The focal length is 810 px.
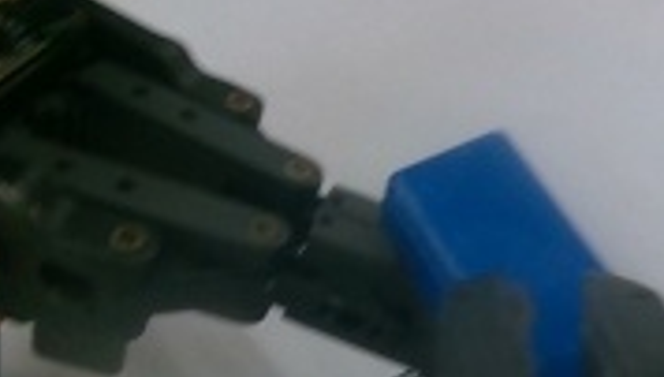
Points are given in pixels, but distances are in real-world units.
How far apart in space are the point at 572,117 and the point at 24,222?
0.200 m

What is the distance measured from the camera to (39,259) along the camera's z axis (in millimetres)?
133

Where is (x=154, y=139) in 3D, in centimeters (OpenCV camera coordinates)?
(-3.3, -0.9, 16.7)

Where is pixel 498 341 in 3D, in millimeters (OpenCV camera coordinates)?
(18, 16, 83)

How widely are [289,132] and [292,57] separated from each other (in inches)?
2.06

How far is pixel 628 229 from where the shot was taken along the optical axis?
232 millimetres

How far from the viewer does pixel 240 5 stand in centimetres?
38.9

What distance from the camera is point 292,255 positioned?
0.506 feet

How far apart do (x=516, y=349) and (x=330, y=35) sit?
0.930 feet

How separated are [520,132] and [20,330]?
16.8cm

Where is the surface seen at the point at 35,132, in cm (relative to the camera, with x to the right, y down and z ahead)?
(-5.3, -0.9, 16.3)

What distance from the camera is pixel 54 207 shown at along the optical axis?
0.134 metres

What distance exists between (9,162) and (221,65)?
0.213 m

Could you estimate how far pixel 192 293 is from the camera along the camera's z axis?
0.144 meters

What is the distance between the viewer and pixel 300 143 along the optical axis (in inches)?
11.64

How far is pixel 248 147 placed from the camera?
16.7 cm

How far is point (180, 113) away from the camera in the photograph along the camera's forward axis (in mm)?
169
